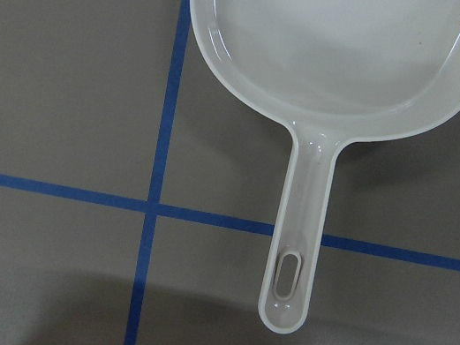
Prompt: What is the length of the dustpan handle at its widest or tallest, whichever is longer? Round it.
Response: 13 cm

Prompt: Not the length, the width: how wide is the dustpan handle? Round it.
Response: 3 cm

